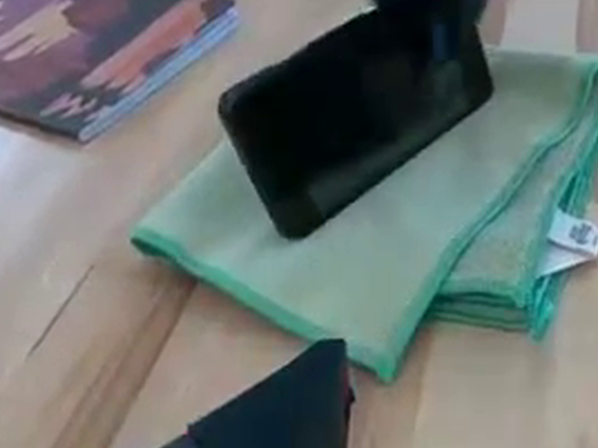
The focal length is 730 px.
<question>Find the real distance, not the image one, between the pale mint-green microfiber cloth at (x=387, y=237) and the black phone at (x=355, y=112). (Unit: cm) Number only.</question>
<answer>5.9</answer>
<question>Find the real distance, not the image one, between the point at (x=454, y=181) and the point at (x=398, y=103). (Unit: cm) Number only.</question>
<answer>4.7</answer>
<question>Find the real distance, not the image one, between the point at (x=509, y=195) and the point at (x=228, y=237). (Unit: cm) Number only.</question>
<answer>13.3</answer>
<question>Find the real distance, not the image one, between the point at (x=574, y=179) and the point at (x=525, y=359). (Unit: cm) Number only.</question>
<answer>10.2</answer>
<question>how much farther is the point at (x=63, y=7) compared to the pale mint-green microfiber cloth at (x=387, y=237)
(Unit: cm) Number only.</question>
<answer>23.3</answer>
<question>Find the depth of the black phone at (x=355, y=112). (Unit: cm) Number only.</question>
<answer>33.7</answer>
